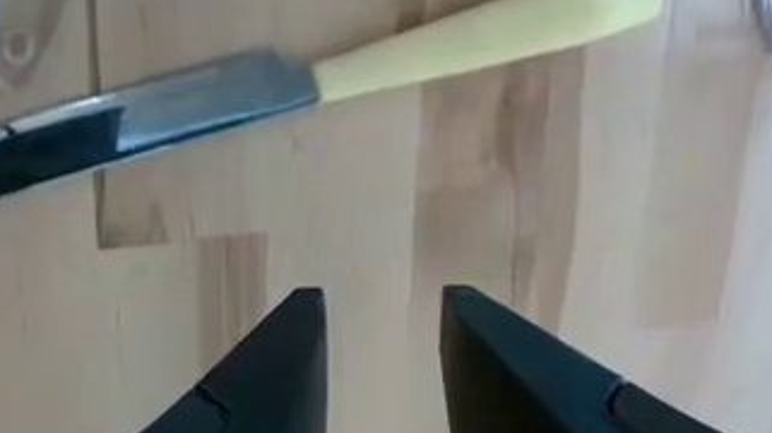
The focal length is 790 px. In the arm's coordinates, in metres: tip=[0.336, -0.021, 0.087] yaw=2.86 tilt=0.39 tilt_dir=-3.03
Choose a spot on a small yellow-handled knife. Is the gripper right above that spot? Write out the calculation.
Small yellow-handled knife: pixel (94, 131)
Spot straight below the gripper: (227, 189)
Error right in the picture ~ -0.032 m
Error up in the picture ~ 0.016 m
Picture right, in the arm's axes = (cos(yaw), sin(yaw)) = (cos(2.86), sin(2.86)) = (-0.961, 0.278)
Picture up, in the arm's axes = (-sin(yaw), cos(yaw)) = (-0.278, -0.961)
Move = error right * picture right + error up * picture up = -0.032 * (-0.961, 0.278) + 0.016 * (-0.278, -0.961) = (0.026, -0.024) m
Target = tip + move = (0.336, -0.021) + (0.026, -0.024) = (0.362, -0.045) m
Length of the move = sqrt(0.026**2 + (-0.024)**2) = 0.035 m
Lined up (within 0.02 m)? 0.035 >= 0.02, so no
